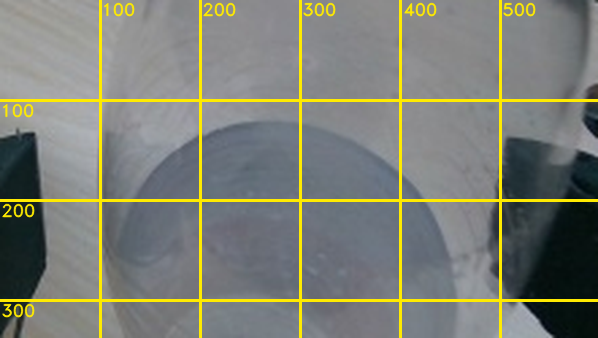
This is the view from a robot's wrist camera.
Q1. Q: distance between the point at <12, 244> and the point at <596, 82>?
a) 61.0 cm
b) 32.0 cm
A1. b) 32.0 cm

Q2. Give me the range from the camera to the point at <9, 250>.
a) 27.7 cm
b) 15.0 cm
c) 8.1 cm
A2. c) 8.1 cm

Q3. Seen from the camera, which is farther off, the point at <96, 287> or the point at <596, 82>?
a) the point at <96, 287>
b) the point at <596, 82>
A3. b) the point at <596, 82>

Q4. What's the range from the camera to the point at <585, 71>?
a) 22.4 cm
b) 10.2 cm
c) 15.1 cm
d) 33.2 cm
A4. d) 33.2 cm

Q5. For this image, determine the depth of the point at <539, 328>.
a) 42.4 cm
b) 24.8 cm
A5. b) 24.8 cm

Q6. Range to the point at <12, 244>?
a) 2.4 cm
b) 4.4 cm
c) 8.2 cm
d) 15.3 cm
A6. c) 8.2 cm

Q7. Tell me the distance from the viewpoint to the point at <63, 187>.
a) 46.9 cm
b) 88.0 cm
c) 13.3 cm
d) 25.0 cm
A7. d) 25.0 cm

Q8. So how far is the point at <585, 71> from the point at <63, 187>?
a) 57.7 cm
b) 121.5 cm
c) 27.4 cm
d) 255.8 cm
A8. c) 27.4 cm

